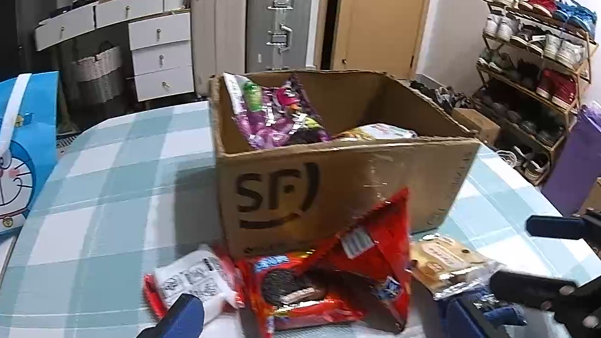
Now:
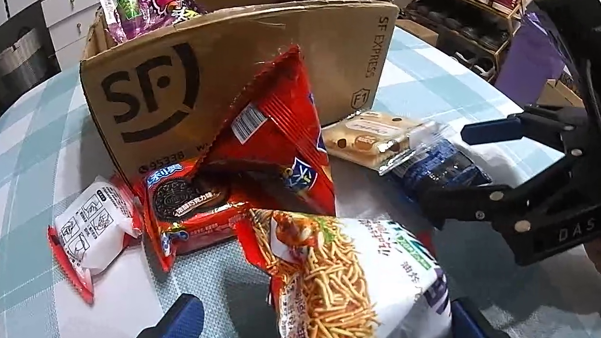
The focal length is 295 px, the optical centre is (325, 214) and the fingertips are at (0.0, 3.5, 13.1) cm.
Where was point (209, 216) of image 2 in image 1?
[310, 307]
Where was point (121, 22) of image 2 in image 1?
[247, 112]
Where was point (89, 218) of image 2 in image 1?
[194, 282]
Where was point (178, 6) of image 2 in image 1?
[298, 111]
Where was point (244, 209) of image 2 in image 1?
[336, 305]
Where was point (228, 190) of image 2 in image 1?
[326, 288]
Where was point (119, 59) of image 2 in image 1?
[256, 163]
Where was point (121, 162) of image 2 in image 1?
[231, 241]
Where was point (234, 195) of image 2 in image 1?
[330, 293]
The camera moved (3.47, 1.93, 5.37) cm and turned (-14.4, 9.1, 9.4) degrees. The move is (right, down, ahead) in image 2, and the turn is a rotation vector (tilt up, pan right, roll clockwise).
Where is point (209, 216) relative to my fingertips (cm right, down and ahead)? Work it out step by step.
Same point in image 1: (310, 307)
Lens distortion: too large to triangulate
Depth by eye ~ 18.4 cm
Right of the camera ~ -7.7 cm
Down from the camera ~ 0.1 cm
Offset = (right, down, depth) - fingertips = (-7.7, 0.1, 18.4) - (0.0, 3.5, 13.1) = (-7.7, -3.4, 5.3) cm
Is that point where the fingertips would close? no
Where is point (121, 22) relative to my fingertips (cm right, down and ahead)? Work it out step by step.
Same point in image 1: (247, 112)
Lens distortion: too large to triangulate
Depth by eye ~ 15.2 cm
Right of the camera ~ -16.1 cm
Down from the camera ~ -15.3 cm
Offset = (right, down, depth) - fingertips = (-16.1, -15.3, 15.2) - (0.0, 3.5, 13.1) = (-16.1, -18.8, 2.1) cm
Is that point where the fingertips would close? no
